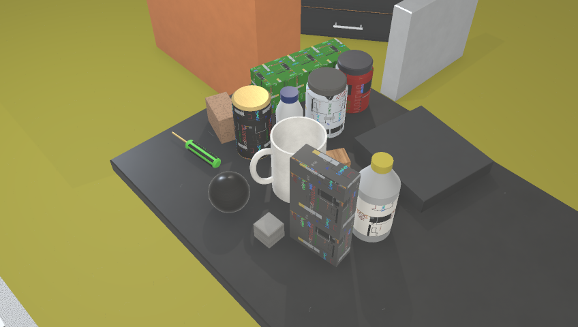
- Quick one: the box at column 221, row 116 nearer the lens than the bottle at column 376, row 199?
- no
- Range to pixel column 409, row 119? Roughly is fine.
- About 0.95 metres.
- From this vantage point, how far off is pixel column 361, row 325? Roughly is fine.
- Somewhere near 0.70 metres.
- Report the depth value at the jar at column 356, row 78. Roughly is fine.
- I'd say 0.94 metres.
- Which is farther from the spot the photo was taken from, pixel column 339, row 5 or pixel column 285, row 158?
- Pixel column 339, row 5 is further away.
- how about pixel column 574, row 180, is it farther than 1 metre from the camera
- yes
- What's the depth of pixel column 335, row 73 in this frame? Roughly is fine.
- 0.91 metres or so.
